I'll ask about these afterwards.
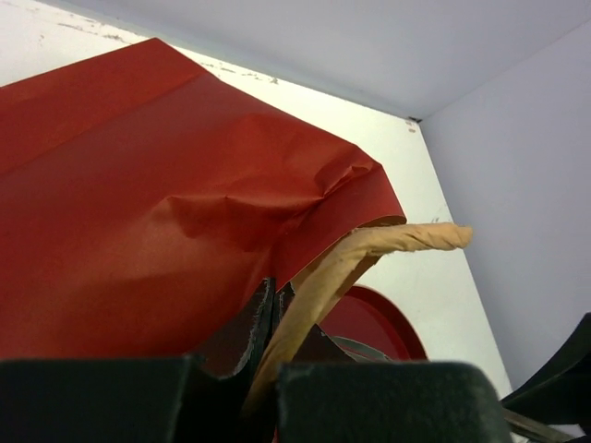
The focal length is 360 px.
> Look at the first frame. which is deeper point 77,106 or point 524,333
Point 524,333, I'd say.
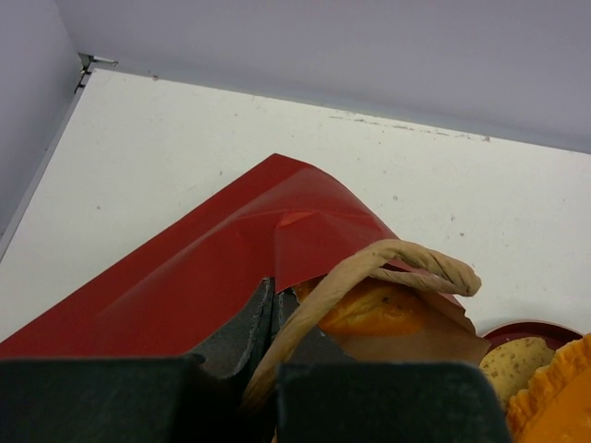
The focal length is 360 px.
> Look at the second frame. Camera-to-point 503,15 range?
It's roughly 18.9 inches from the lens.
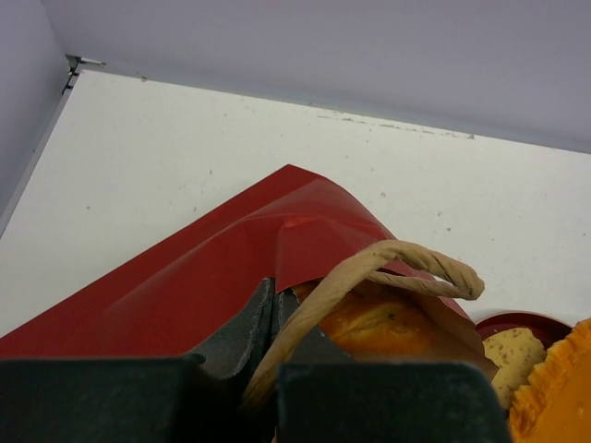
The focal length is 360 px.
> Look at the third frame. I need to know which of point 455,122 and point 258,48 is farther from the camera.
Point 455,122 is further away.
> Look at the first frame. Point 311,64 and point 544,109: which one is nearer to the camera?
Pretty sure it's point 311,64.
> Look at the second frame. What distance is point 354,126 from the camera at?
It's about 23.0 inches away.
